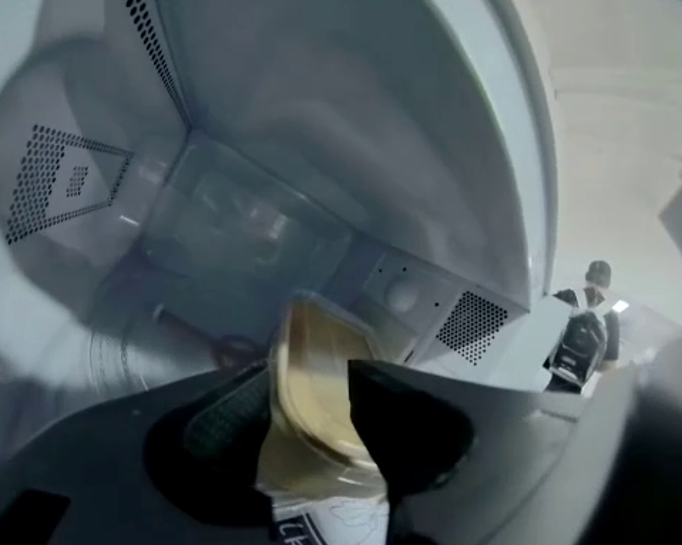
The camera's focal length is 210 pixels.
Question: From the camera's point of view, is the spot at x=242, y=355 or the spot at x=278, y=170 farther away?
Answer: The spot at x=278, y=170

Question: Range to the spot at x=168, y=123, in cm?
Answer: 12.0cm

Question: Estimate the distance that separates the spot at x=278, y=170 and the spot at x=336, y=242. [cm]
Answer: 15.1cm

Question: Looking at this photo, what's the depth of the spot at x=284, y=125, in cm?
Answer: 14.1cm

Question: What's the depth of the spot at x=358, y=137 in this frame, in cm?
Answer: 12.7cm

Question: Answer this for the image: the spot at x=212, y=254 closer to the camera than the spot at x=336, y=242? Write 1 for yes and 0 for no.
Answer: 1

